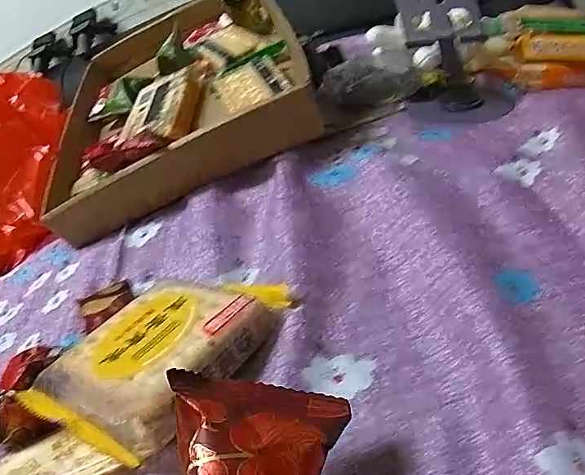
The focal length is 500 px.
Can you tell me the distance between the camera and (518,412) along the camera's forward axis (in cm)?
13.5

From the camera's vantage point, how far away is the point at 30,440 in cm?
18.6

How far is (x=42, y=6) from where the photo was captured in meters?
1.527

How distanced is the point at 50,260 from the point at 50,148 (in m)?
0.106

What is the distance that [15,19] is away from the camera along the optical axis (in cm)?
154.3

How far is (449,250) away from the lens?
0.213m

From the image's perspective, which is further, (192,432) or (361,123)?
(361,123)

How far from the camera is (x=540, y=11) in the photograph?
33.2 cm

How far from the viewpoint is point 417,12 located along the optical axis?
33.5 centimetres

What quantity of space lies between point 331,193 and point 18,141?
0.273 m

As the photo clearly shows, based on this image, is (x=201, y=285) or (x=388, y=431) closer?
(x=388, y=431)

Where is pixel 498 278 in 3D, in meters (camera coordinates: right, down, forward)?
(0.083, 0.013, 0.192)

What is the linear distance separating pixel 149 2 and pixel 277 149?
1.509 meters

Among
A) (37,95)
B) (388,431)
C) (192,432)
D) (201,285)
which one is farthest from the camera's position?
(37,95)

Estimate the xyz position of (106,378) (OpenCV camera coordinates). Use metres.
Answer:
(-0.070, 0.051, 0.175)

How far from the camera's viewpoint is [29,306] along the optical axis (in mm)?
303

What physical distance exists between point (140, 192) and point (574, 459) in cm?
28.6

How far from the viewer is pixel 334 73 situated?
384 mm

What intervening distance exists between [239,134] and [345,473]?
219 millimetres

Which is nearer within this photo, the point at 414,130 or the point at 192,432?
the point at 192,432

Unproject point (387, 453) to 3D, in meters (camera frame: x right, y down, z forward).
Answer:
(0.031, 0.066, 0.145)

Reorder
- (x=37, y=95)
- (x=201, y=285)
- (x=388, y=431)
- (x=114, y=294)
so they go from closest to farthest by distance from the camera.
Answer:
(x=388, y=431), (x=201, y=285), (x=114, y=294), (x=37, y=95)

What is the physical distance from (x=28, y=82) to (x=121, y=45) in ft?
0.382
